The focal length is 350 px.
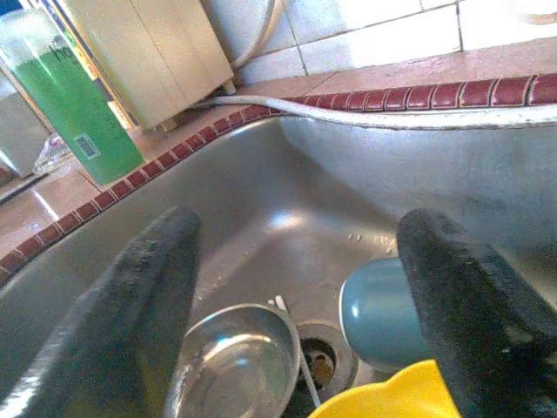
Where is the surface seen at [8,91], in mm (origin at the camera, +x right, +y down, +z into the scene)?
(-511, -216, 649)

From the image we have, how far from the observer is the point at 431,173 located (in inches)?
10.21

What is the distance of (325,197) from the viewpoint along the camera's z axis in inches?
15.20

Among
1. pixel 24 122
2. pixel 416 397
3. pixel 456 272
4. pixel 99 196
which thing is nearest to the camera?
pixel 456 272

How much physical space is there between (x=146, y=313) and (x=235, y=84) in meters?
0.52

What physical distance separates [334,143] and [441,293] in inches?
10.22

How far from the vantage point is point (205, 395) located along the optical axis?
12.19 inches

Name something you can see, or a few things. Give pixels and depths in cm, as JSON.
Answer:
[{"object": "green bottle", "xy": [65, 100], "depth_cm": 34.8}]

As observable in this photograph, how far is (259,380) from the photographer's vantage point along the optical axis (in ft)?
1.00

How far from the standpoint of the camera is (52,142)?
55.9 centimetres

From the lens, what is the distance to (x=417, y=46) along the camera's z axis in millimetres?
308

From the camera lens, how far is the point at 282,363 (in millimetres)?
311

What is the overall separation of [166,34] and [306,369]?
411 mm

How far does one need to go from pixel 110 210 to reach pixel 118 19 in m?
0.22

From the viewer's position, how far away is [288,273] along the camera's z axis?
0.40 metres

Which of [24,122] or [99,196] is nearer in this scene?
[99,196]

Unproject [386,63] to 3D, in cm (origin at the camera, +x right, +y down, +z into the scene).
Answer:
(10.4, -14.0, 33.9)
